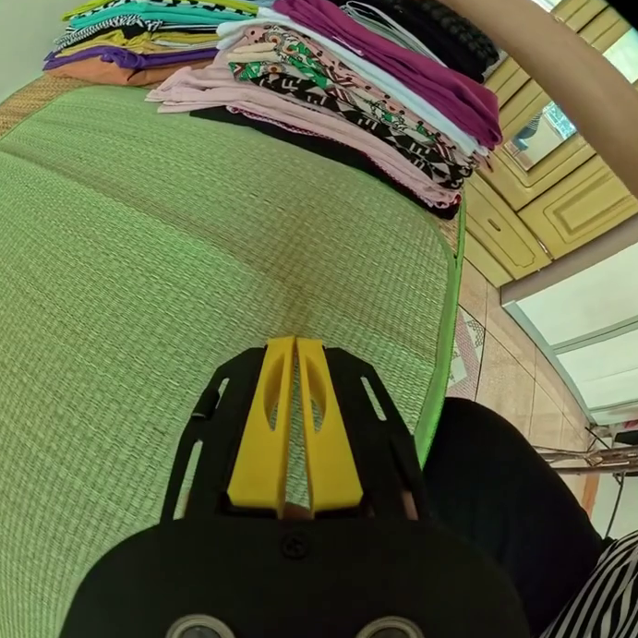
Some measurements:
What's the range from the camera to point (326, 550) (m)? Approx. 0.041 metres.
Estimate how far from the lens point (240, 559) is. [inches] Approx. 1.5 inches.
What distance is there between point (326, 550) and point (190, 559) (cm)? Approx. 3.0 centimetres.
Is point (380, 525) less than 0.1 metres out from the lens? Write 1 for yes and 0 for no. 1
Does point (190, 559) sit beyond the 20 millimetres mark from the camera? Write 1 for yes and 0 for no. 1
